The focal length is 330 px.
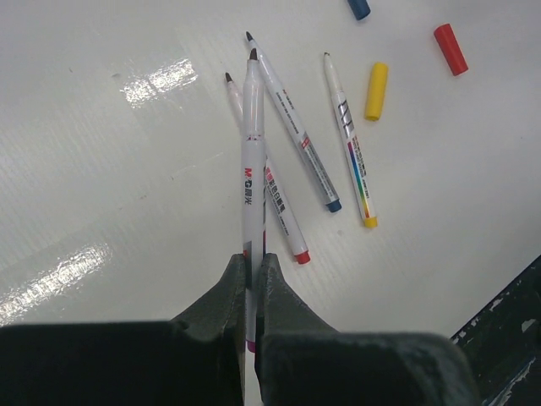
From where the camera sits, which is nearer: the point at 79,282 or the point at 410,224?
the point at 79,282

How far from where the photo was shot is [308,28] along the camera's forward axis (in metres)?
0.235

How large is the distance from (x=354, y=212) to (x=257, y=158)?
0.133m

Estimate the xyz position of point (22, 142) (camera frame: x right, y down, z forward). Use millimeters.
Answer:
(-140, -35, 180)

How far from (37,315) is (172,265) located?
7.6 centimetres

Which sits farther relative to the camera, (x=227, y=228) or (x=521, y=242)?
(x=521, y=242)

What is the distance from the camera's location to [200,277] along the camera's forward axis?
0.206 metres

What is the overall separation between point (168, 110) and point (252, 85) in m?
0.102

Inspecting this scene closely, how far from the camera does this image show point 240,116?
21.7 centimetres

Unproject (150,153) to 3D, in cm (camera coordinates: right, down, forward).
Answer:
(-7.6, -3.2, 20.0)

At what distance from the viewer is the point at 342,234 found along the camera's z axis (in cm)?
23.7

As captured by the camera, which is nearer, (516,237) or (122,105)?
(122,105)

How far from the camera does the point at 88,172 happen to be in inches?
7.45

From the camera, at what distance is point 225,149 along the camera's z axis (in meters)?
0.214

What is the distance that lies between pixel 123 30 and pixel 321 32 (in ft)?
0.438

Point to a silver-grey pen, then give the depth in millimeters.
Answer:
[251, 152], 126 millimeters

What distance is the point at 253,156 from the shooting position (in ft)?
0.415

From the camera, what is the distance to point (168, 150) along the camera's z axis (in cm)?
20.3
